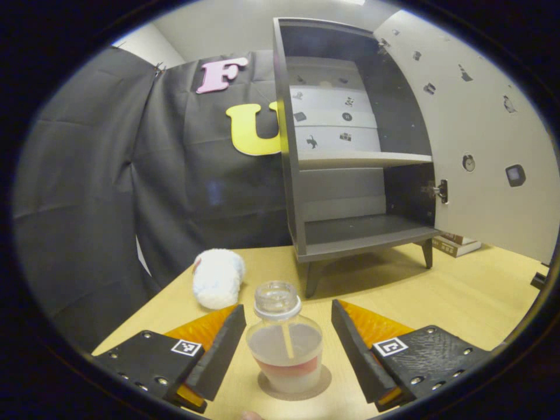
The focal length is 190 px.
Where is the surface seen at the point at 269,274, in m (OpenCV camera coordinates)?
(-0.035, 0.241, 0.581)

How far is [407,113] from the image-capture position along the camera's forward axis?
41.5cm

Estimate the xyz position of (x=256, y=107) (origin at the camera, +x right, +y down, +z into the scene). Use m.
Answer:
(-0.127, -0.602, 0.818)

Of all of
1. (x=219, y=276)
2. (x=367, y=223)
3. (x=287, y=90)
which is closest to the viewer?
(x=287, y=90)

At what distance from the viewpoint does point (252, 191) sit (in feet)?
2.779

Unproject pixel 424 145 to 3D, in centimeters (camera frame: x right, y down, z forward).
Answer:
(41.3, -21.5, 38.3)

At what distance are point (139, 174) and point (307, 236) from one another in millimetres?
970

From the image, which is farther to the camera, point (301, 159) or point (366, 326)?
point (301, 159)

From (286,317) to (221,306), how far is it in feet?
1.063

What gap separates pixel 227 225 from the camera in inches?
34.06

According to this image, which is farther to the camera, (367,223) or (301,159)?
(367,223)

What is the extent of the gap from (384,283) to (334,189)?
401 millimetres

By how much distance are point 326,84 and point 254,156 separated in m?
0.504

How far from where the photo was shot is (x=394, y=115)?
1.603ft

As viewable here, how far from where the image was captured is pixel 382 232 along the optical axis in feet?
1.420

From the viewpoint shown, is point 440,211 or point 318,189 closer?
point 440,211

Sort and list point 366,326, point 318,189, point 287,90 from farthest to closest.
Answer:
point 318,189 > point 287,90 > point 366,326

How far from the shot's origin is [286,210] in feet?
2.827

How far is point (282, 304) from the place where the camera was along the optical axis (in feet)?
0.383

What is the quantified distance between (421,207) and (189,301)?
732mm

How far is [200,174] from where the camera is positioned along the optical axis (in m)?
0.832

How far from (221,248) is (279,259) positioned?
0.336 meters

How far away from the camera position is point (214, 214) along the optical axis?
855mm
